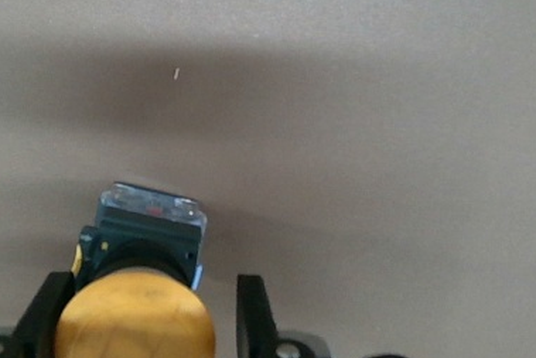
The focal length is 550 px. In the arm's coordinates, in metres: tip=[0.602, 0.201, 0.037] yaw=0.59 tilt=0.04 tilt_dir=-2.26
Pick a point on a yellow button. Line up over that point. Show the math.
Yellow button: pixel (136, 345)
Spot straight below the gripper: (158, 306)
Gap right in the image ~ -0.001 m
Gap up in the image ~ 0.009 m (as if seen from straight overhead; perspective puts the point's pixel below the landing spot)
Image right, in the arm's axes = (cos(yaw), sin(yaw)) = (cos(0.59), sin(0.59)) = (0.831, 0.556)
Image up, in the arm's axes = (-sin(yaw), cos(yaw)) = (-0.556, 0.831)
Move = gap right * image right + gap up * image up = -0.001 * (0.831, 0.556) + 0.009 * (-0.556, 0.831) = (-0.006, 0.007) m
Target = tip + move = (0.602, 0.201) + (-0.006, 0.007) = (0.596, 0.208) m
Length of the move = sqrt((-0.006)**2 + 0.007**2) = 0.009 m
Lined up already (within 0.02 m)? 0.009 < 0.02, so yes
